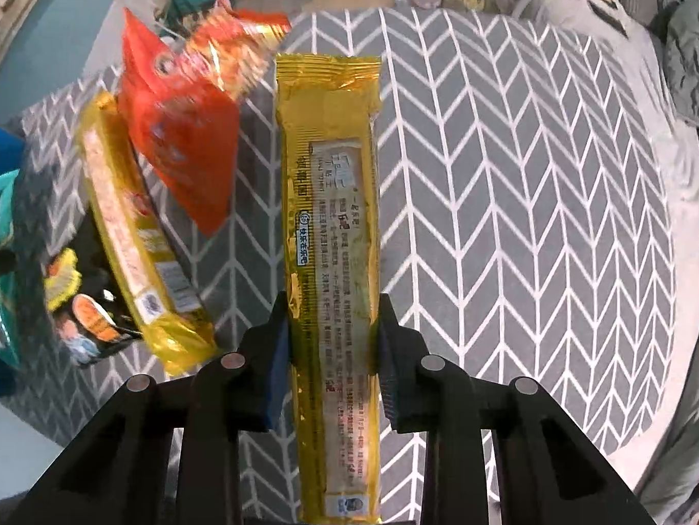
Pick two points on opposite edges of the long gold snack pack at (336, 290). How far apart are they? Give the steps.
Physical size ≈ 3.1 cm
Endpoints: (286, 290), (378, 290)
Apparent size = 378 - 286 = 92 px
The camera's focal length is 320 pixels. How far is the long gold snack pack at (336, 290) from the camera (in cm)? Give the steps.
Depth = focal length · physical size / apparent size = 320 · 3.1 / 92 = 10.8 cm
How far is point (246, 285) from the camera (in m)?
0.18
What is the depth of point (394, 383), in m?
0.07
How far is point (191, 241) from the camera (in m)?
0.19
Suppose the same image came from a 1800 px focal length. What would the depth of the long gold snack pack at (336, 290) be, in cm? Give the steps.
Depth = focal length · physical size / apparent size = 1800 · 3.1 / 92 = 60.7 cm
